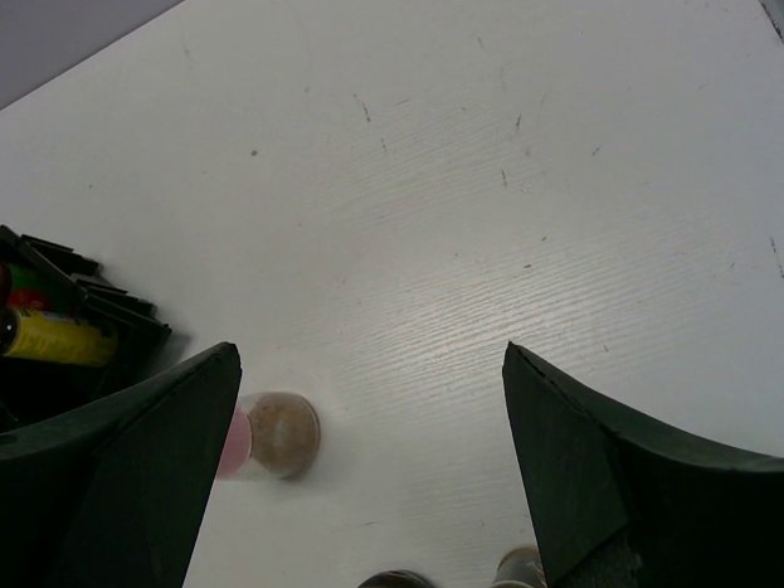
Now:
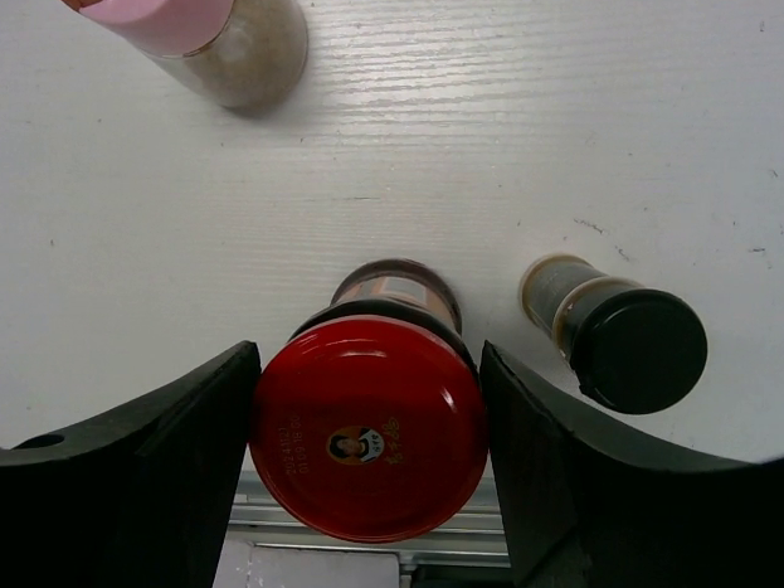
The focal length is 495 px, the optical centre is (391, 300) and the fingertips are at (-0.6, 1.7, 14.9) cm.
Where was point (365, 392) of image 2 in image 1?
out of view
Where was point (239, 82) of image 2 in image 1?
[284, 459]
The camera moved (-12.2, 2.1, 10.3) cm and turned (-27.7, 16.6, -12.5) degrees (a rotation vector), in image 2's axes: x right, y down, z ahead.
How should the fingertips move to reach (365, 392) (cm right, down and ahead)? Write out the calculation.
Match in image 1: out of view, so can't triangulate
Estimated depth ≈ 12.1 cm
Right of the camera = (x − centre x) × depth / focal length = (365 − 391) × 12.1 / 495 = -0.6 cm
Down from the camera = (y − centre y) × depth / focal length = (392 − 300) × 12.1 / 495 = 2.2 cm
From the fingertips = (right, down, depth) − fingertips = (-0.6, 2.2, 12.1) − (-0.6, 1.7, 14.9) = (0.0, 0.5, -2.8) cm
Between the fingers? no
